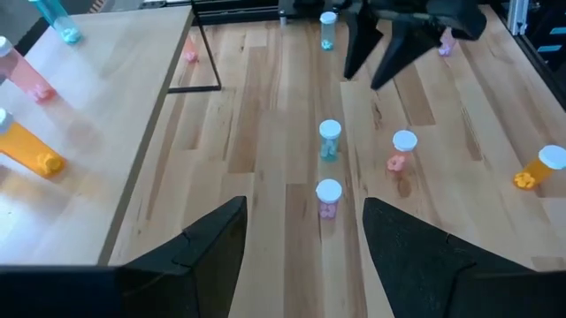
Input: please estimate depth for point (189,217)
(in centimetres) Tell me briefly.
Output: Roughly 37.2 centimetres from the viewpoint.
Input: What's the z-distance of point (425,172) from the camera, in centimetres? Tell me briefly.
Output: I'd say 37.7 centimetres.
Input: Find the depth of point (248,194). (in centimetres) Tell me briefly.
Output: It's roughly 38.2 centimetres from the lens.
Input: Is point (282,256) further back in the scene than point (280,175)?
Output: No
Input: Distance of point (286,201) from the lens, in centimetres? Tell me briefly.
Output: That's 37.2 centimetres.
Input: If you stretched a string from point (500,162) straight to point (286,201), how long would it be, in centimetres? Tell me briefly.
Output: Around 28.8 centimetres, point to point.
